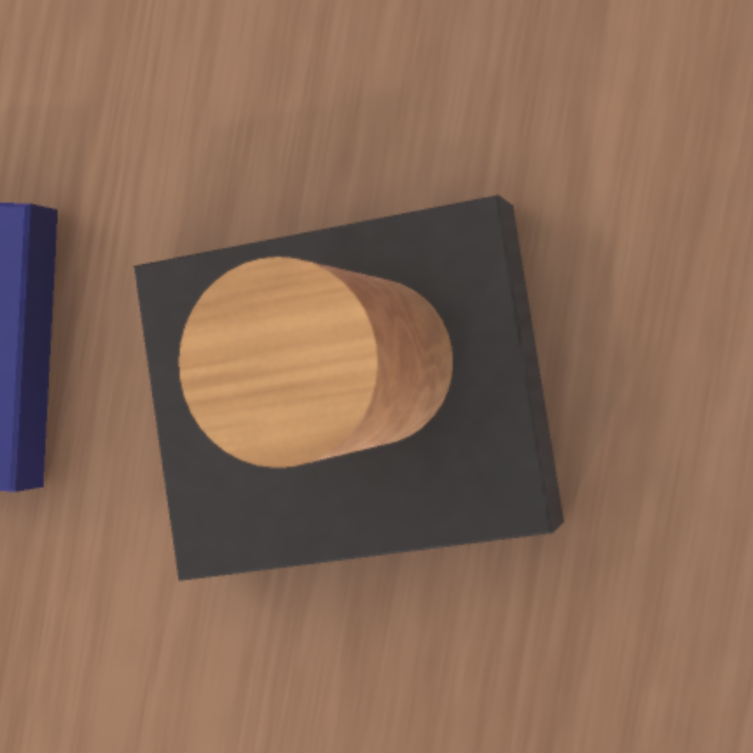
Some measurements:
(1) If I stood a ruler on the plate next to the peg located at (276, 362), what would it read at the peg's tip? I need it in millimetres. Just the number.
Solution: 47
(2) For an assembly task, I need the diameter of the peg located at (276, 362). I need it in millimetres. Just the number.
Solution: 29
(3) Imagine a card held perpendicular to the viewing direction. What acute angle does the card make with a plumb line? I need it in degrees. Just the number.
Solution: 74
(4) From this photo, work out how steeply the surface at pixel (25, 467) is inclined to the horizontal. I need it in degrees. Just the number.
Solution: 89
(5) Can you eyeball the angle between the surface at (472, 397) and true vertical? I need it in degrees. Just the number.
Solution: 90
